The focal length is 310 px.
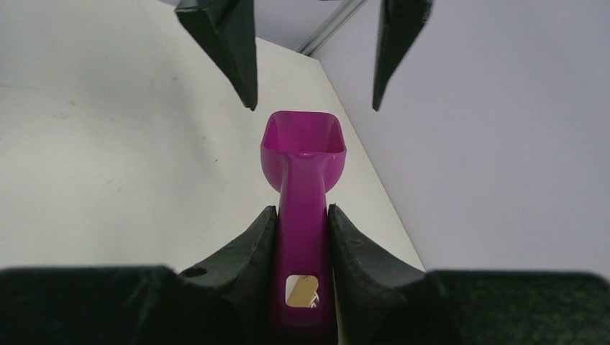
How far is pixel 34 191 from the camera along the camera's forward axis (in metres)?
0.260

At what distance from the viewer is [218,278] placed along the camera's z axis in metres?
0.067

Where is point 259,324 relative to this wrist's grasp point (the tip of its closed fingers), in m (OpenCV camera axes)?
(-0.011, 0.023, -0.066)

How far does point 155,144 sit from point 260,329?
332 mm

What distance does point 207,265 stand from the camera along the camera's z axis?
0.079 meters

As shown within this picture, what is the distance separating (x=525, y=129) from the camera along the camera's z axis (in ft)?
1.782

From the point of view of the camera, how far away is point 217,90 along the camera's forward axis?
1.597ft

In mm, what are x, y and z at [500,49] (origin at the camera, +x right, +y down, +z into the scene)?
(352, -229, 557)

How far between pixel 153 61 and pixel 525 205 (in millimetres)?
652

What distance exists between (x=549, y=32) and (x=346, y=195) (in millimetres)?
437

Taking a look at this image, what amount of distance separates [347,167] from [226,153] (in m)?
0.299

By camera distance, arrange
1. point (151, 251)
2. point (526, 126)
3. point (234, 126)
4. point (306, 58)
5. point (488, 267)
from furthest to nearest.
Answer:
point (306, 58)
point (488, 267)
point (526, 126)
point (234, 126)
point (151, 251)

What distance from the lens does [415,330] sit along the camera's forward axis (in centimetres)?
4.1

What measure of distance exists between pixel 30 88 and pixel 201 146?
0.578 feet

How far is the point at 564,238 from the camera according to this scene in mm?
521

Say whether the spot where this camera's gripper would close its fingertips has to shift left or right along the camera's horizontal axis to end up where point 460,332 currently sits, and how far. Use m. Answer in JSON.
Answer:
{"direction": "right", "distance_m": 0.016}

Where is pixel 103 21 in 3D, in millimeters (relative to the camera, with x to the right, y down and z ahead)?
(-260, -199, 396)

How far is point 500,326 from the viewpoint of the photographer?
3.0cm

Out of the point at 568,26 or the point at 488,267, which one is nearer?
the point at 568,26

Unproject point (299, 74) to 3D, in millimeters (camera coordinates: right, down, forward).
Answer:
(-14, -233, 715)

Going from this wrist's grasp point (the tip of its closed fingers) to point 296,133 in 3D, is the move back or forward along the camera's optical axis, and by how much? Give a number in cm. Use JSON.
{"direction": "forward", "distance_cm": 9.1}

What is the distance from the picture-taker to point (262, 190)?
1.474 ft

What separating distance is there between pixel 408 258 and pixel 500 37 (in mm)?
457

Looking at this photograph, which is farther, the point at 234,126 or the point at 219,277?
the point at 234,126

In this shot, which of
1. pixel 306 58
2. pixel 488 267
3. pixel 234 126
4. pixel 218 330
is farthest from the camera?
pixel 306 58

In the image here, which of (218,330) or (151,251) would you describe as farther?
(151,251)

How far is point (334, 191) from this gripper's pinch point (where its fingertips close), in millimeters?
436
